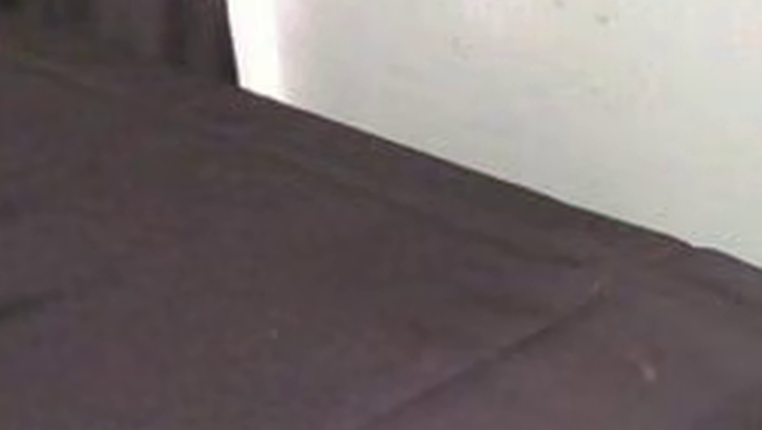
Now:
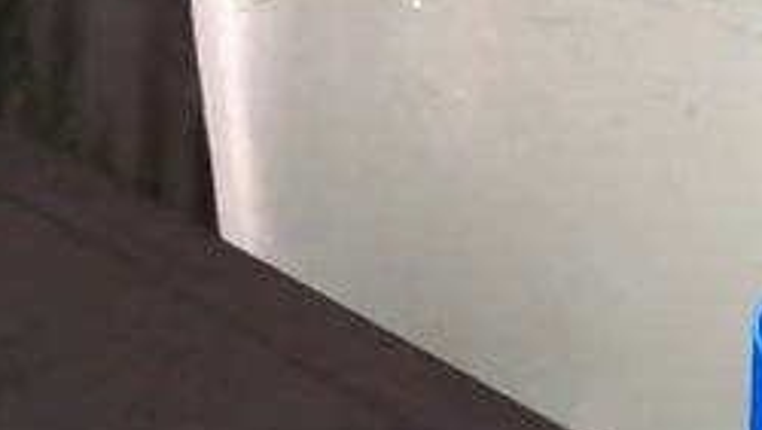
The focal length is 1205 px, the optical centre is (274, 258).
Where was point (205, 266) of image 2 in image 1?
[231, 113]
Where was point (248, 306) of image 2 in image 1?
[280, 141]
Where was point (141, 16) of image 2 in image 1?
out of view
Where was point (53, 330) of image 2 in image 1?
[70, 167]
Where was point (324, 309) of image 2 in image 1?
[363, 141]
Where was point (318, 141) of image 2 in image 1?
[349, 50]
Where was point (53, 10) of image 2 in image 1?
out of view
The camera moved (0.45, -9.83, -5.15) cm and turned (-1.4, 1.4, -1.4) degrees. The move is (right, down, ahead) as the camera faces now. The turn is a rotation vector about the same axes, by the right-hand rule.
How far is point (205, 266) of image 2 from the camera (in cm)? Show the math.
Same point in image 1: (231, 113)
Lens distortion: small
Corrected for the turn = (231, 113) rotated by (1.4, -1.4, 1.4) degrees = (205, 81)
Disparity in y = 81 - 266 = -185 px
Pixels from centre = 81 - 258 = -177 px
Depth = (focal length * move down - pixels from centre * move ahead) / disparity = (1205 * (-9.83) - (-177) * (-5.15)) / (-185) = (-11845.15 - 911.55) / (-185) = -12756.7 / (-185) = 69.0 cm
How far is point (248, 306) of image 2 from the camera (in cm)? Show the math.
Same point in image 1: (280, 141)
Lens distortion: small
Corrected for the turn = (280, 141) rotated by (1.4, -1.4, 1.4) degrees = (254, 111)
Disparity in y = 111 - 306 = -195 px
Pixels from centre = 111 - 258 = -147 px
Depth = (focal length * move down - pixels from centre * move ahead) / disparity = (1205 * (-9.83) - (-147) * (-5.15)) / (-195) = (-11845.15 - 757.05) / (-195) = -12602.2 / (-195) = 64.6 cm
